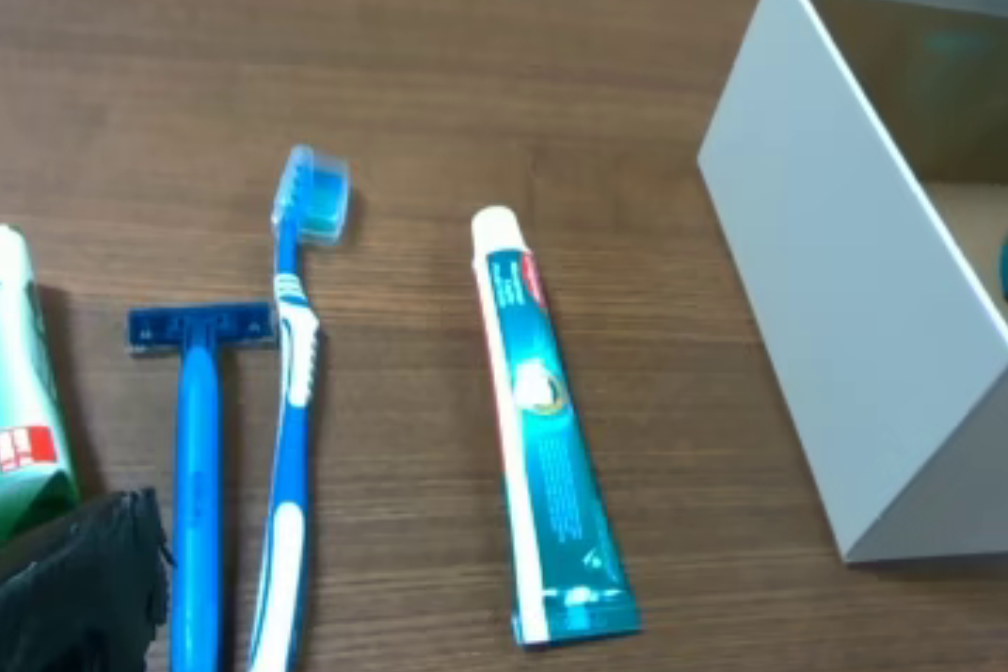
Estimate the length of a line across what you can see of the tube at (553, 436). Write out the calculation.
Real size: about 12.1 cm
Opposite edges: (530, 253), (579, 640)
Apparent size = sqrt((579 - 530)^2 + (640 - 253)^2) = 390 px
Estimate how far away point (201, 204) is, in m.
0.319
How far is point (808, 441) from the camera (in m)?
0.297
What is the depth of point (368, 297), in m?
0.307
